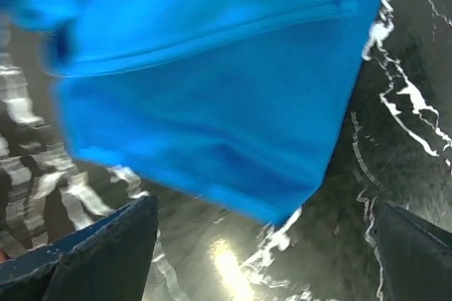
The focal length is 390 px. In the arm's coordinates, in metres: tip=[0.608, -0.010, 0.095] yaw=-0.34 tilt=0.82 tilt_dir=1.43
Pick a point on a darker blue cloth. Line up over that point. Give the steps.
Darker blue cloth: at (204, 50)
Where the gripper would land: (285, 188)
Error right in the picture ≈ -0.026 m
Error up in the picture ≈ 0.063 m
Picture right, in the arm's axes = (cos(yaw), sin(yaw)) = (cos(-0.34), sin(-0.34)) = (0.943, -0.333)
Picture up, in the arm's axes = (-sin(yaw), cos(yaw)) = (0.333, 0.943)
Move = error right * picture right + error up * picture up = -0.026 * (0.943, -0.333) + 0.063 * (0.333, 0.943) = (-0.004, 0.068) m
Goal = tip + move = (0.608, -0.010) + (-0.004, 0.068) = (0.604, 0.058) m
Distance to move = sqrt((-0.004)^2 + 0.068^2) = 0.068 m
Lined up before moving (within 0.02 m)? 0.068 >= 0.02, so no
